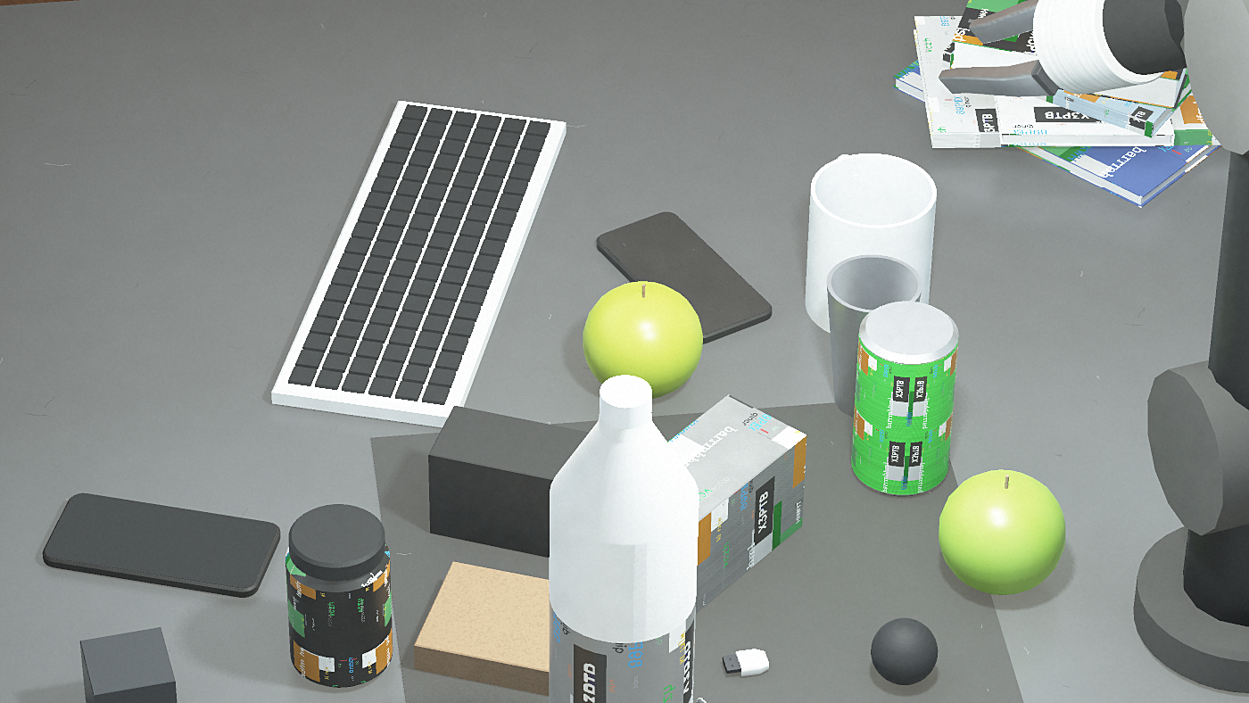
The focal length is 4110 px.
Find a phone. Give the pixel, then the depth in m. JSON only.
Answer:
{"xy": [685, 272], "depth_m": 2.954}

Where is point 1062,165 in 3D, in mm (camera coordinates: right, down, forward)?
(328, -139, 3071)

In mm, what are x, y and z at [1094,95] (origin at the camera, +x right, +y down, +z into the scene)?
(350, -191, 3064)

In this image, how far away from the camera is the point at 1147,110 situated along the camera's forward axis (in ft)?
10.009

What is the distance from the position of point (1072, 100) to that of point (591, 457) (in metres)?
0.811

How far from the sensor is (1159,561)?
267.4 centimetres

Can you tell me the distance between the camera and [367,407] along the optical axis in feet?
9.271

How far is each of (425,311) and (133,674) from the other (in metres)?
0.450

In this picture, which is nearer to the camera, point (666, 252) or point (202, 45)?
point (666, 252)

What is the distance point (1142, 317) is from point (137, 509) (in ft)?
2.401

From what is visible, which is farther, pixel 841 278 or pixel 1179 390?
pixel 841 278

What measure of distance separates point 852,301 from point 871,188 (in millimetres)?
128

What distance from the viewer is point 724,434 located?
106.18 inches

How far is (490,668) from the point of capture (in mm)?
2614

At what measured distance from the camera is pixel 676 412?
9.325 ft

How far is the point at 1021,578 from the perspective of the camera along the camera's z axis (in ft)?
8.725

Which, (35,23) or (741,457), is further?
(35,23)

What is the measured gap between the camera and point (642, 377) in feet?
9.221

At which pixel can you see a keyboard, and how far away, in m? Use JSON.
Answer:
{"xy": [421, 265], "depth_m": 2.942}
